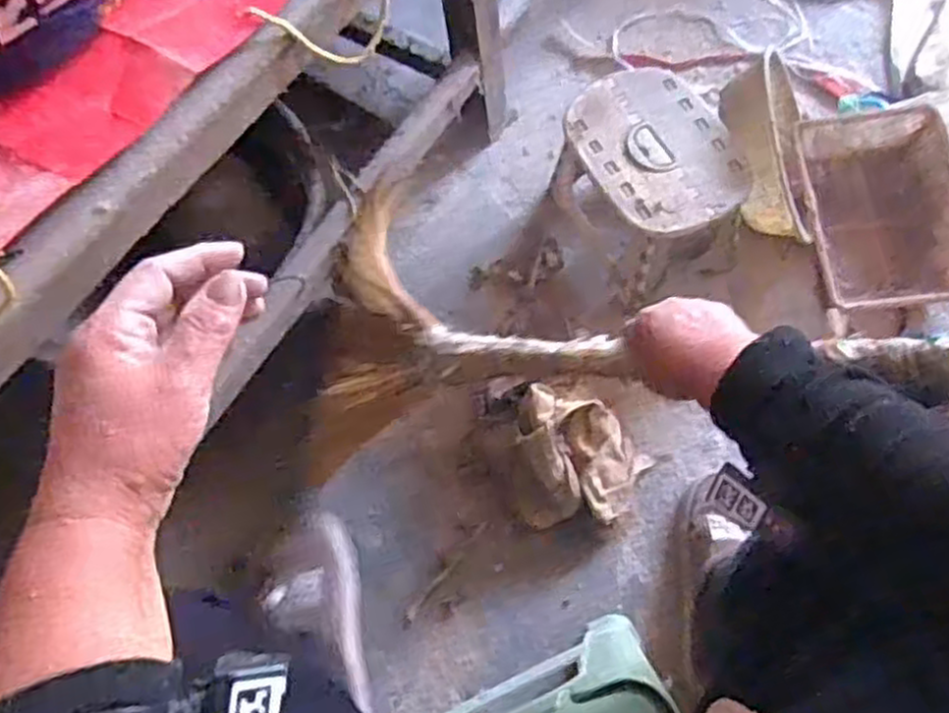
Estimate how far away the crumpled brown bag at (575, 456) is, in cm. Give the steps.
Endpoints: (545, 383), (545, 528)
Real span ≈ 17.5 cm
Span in the image = 528 - 383 = 145 px
Focal length ≈ 760 px
Distance = focal length * real span / span in the image = 760 * 17.5 / 145 = 91.7 cm
